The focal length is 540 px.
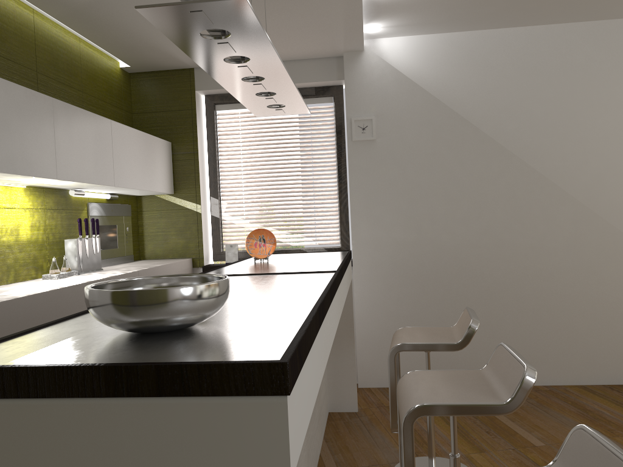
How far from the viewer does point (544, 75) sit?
4.09 metres

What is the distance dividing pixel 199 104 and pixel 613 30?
10.8ft

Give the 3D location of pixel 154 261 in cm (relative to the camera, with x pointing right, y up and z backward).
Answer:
(-127, -22, -437)

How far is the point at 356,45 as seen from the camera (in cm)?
410

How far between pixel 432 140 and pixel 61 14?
8.84 ft

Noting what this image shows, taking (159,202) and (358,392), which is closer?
(358,392)

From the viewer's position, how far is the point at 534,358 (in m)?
4.16

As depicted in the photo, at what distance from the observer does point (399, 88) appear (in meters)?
4.21

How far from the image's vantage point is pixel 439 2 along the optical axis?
3551mm

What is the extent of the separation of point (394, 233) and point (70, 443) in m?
3.53

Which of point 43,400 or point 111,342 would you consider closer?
point 43,400

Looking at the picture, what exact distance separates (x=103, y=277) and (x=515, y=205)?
2987 mm

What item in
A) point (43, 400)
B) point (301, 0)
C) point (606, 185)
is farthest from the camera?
point (606, 185)

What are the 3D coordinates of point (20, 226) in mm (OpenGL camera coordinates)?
(-1641, 39, -3040)

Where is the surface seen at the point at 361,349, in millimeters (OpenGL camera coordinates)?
(400, -929, -4301)

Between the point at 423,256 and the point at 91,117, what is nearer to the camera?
the point at 91,117

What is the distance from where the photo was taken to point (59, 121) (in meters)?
2.89

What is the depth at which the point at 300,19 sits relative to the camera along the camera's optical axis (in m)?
3.51

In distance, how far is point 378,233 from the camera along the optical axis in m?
4.26

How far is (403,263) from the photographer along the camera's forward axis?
4.25m

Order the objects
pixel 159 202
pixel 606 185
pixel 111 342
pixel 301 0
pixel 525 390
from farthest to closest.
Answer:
pixel 159 202 → pixel 606 185 → pixel 301 0 → pixel 525 390 → pixel 111 342

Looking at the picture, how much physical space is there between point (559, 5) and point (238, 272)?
294 centimetres

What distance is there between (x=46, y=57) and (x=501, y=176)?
3.27 metres
